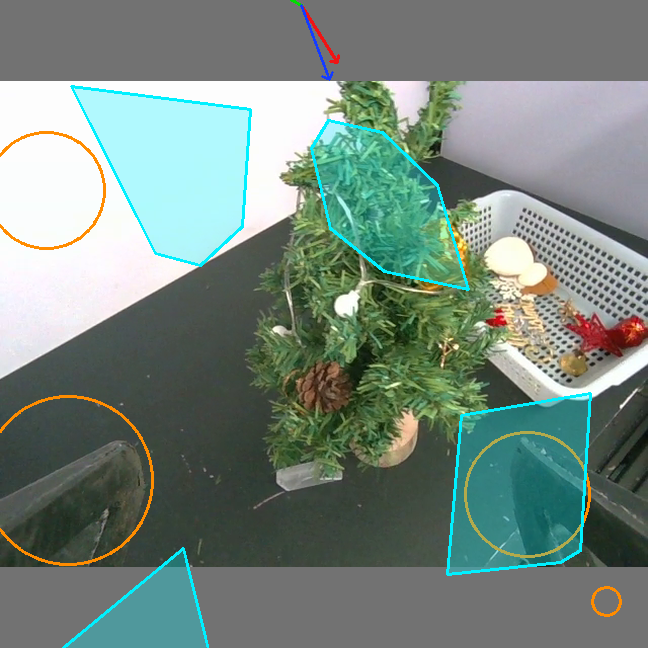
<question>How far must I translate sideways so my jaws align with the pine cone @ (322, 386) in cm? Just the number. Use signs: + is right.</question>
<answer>-0.6</answer>
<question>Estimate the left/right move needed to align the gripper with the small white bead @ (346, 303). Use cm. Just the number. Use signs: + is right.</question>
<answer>1.1</answer>
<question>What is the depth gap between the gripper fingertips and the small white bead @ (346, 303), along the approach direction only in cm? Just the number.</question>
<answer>16.6</answer>
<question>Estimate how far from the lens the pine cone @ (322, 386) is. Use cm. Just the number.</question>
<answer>30.6</answer>
